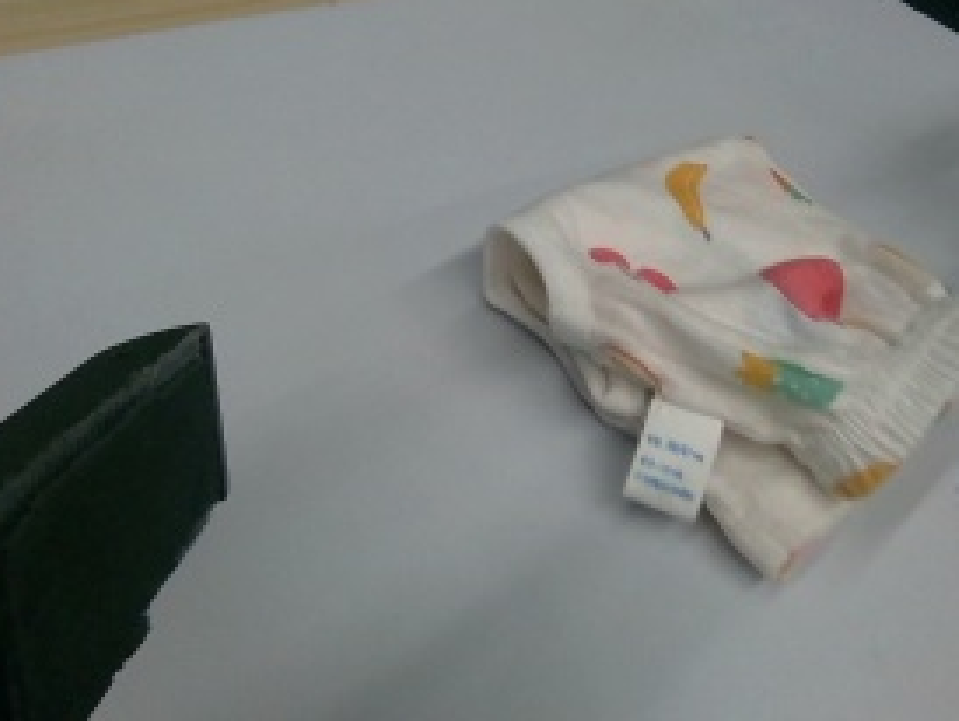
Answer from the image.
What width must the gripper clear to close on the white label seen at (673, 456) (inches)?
0.8 in
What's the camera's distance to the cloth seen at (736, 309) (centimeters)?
23.2 cm
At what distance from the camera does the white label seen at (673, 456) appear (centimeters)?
20.0 cm
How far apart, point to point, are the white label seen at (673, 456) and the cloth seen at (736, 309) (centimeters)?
5.6 cm
